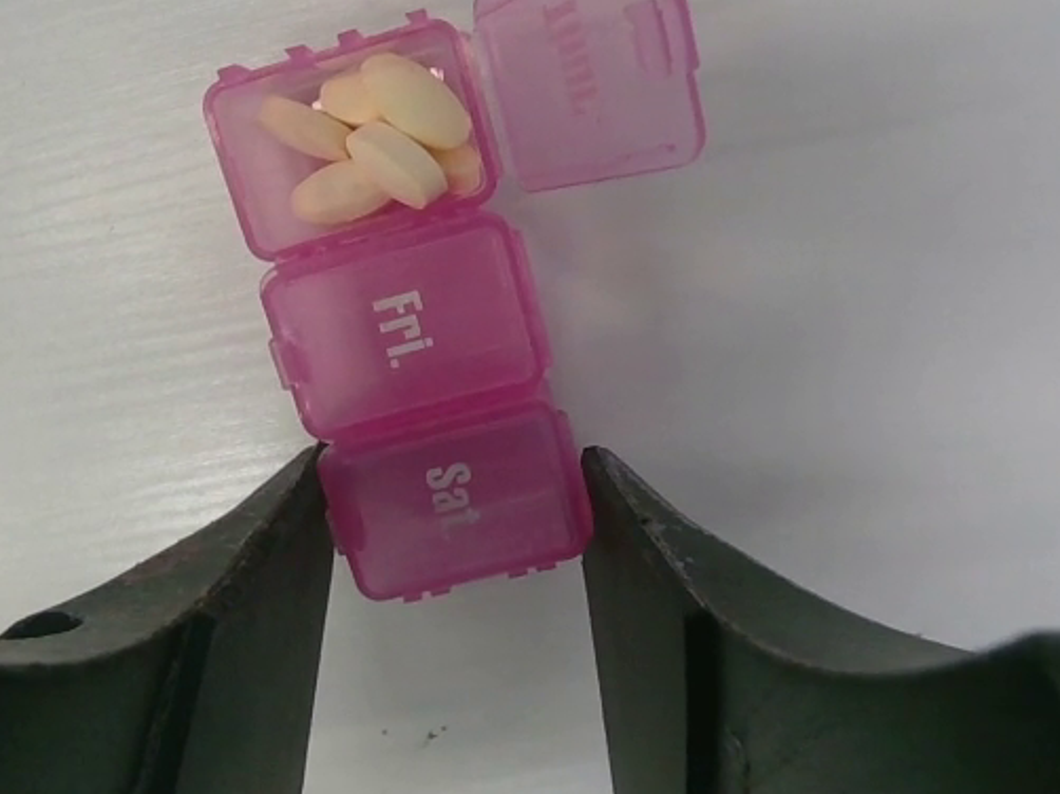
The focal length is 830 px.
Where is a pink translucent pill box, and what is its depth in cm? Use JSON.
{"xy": [408, 345], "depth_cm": 12.2}
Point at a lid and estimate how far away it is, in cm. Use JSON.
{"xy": [588, 45], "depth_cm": 9.7}
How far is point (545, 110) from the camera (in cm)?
10.9
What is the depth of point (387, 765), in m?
0.165
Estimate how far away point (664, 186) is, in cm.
14.1
